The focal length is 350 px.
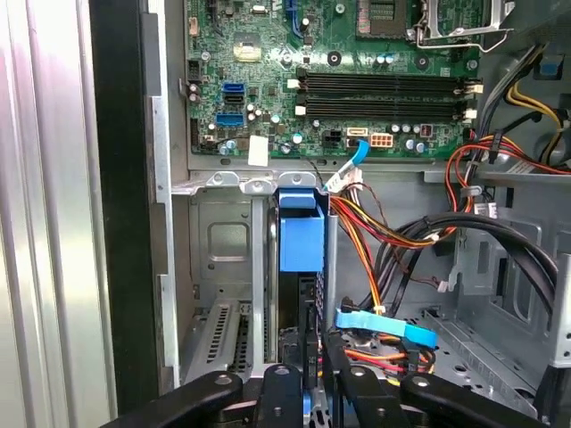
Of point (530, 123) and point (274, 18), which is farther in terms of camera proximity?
point (530, 123)

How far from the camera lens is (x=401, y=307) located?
0.343 metres

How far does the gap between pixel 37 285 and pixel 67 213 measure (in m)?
0.074

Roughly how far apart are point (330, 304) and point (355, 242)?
0.090m

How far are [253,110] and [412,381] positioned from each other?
0.791ft

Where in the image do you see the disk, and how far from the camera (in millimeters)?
(300, 237), 170 millimeters

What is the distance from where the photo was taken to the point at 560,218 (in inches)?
8.63

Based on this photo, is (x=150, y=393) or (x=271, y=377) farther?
(x=150, y=393)

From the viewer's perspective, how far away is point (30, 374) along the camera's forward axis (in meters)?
0.333

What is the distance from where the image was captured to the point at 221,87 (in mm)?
291

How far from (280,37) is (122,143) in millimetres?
199

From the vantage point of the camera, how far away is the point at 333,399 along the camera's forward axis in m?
0.114

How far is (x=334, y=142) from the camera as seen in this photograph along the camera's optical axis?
0.301 metres

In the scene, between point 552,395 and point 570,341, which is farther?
point 552,395

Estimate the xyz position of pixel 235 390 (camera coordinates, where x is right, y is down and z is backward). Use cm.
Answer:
(-1.5, 5.2, -10.6)

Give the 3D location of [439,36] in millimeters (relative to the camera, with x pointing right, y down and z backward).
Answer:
(127, -150, -287)

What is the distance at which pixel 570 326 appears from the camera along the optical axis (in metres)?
0.181

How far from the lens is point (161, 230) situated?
0.512 ft
